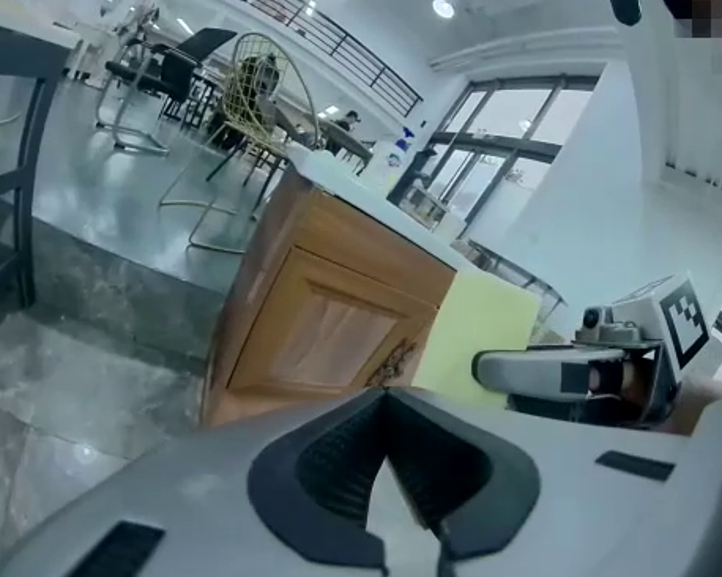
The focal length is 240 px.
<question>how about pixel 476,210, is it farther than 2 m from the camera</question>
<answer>Yes</answer>
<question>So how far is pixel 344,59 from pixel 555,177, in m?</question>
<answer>approx 5.58 m</answer>
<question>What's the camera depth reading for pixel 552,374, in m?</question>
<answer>Its depth is about 0.12 m.</answer>
